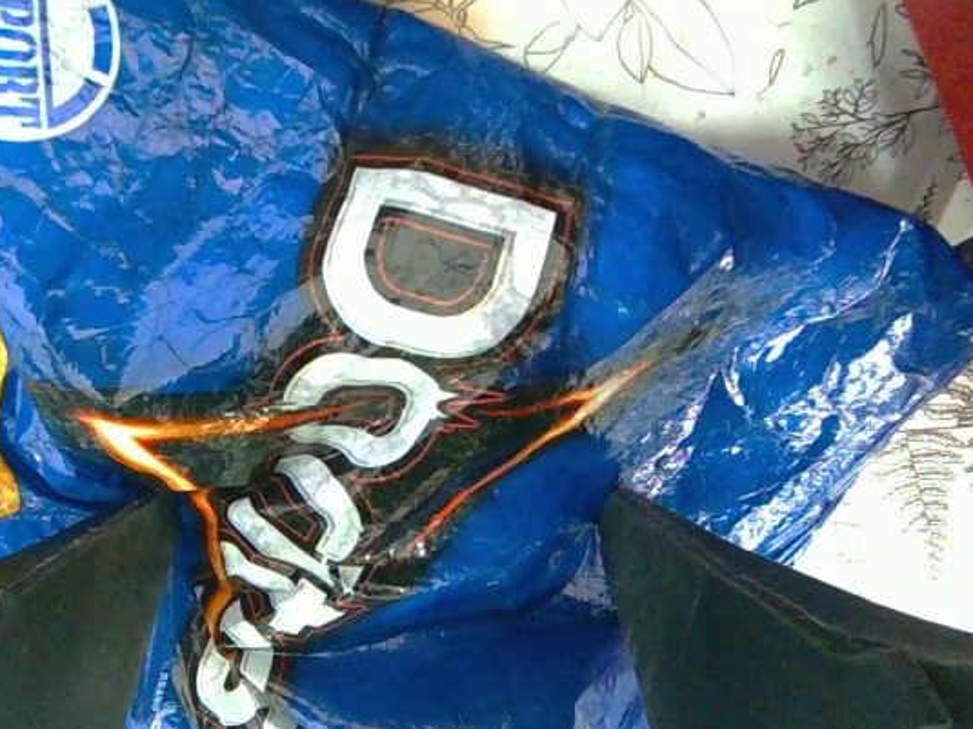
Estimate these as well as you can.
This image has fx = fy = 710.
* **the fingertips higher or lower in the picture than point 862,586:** higher
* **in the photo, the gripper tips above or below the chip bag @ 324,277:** below
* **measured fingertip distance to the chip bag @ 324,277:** 6 cm
